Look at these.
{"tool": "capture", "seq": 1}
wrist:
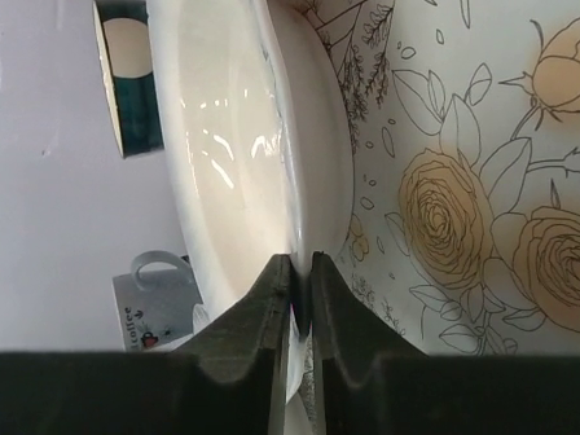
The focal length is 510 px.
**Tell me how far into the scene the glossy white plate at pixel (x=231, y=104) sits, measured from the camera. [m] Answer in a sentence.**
Judging by eye, the glossy white plate at pixel (x=231, y=104) is 0.253 meters from the camera.

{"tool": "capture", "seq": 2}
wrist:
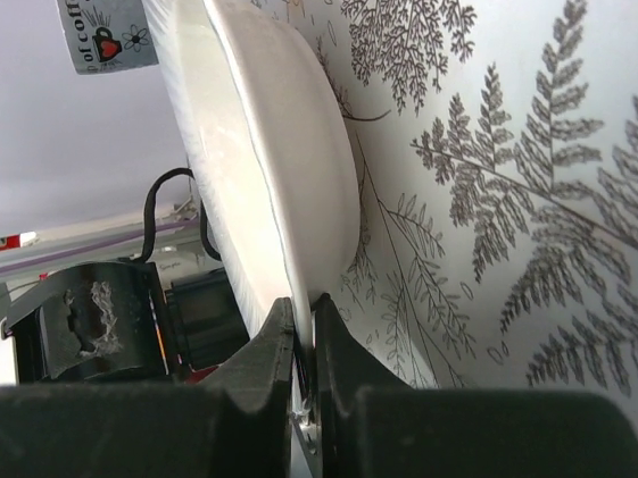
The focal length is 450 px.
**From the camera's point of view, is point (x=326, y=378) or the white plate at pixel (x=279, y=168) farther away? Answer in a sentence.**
Between the white plate at pixel (x=279, y=168) and point (x=326, y=378), the one lying at greater depth is the white plate at pixel (x=279, y=168).

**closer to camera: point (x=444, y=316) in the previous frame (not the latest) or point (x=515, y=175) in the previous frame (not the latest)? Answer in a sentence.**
Of point (x=444, y=316) in the previous frame (not the latest) and point (x=515, y=175) in the previous frame (not the latest), nearest the camera position is point (x=515, y=175) in the previous frame (not the latest).

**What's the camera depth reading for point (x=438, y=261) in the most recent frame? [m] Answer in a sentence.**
Judging by eye, point (x=438, y=261) in the most recent frame is 0.121 meters from the camera.

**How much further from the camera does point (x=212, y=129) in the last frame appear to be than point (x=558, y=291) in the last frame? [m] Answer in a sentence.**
The depth of point (x=212, y=129) in the last frame minus the depth of point (x=558, y=291) in the last frame comes out to 0.131 meters.

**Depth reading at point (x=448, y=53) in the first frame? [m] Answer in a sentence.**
The camera is separated from point (x=448, y=53) in the first frame by 0.122 meters.

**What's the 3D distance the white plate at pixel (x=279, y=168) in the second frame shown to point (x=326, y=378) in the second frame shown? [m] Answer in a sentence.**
A string stretched from the white plate at pixel (x=279, y=168) in the second frame shown to point (x=326, y=378) in the second frame shown would measure 0.054 meters.

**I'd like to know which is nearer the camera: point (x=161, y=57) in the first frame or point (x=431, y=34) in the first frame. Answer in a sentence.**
Weighing point (x=161, y=57) in the first frame against point (x=431, y=34) in the first frame for camera distance, the nearer is point (x=431, y=34) in the first frame.

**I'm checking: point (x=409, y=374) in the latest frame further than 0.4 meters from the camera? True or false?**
false

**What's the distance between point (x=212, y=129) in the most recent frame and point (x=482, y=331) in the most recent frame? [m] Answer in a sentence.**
From point (x=212, y=129) in the most recent frame to point (x=482, y=331) in the most recent frame it is 0.161 meters.

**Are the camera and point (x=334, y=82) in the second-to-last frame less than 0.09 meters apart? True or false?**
false

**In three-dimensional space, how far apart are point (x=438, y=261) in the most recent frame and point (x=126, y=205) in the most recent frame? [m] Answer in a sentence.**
The Euclidean distance from point (x=438, y=261) in the most recent frame to point (x=126, y=205) in the most recent frame measures 0.571 meters.

